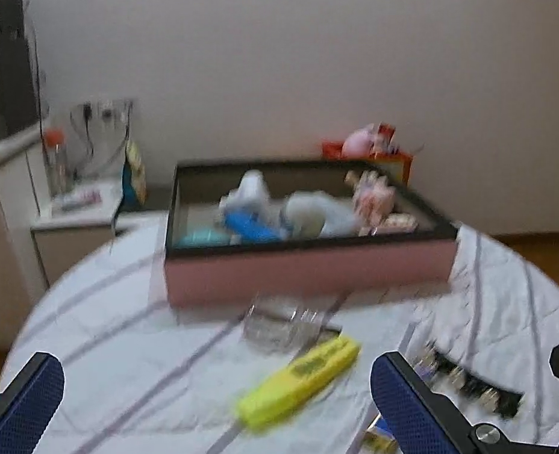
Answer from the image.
**Which is farther out, the surface at (479, 189) or the surface at (345, 256)?**
The surface at (479, 189) lies farther out.

**Which is farther out, the surface at (65, 32) or the surface at (230, 330)?**
The surface at (65, 32) lies farther out.

**Which is farther out, the surface at (500, 79) or the surface at (503, 260)?**
The surface at (500, 79) lies farther out.

**How far does the camera sit from the surface at (93, 135)?**
I'd say 1279 mm.

**How far would I have to move to get from the surface at (479, 189) to the surface at (230, 330) in a straight line?**
About 1893 mm apart.

**What distance separates the surface at (500, 79) from the surface at (65, 32)?**
It comes to 1984 mm.

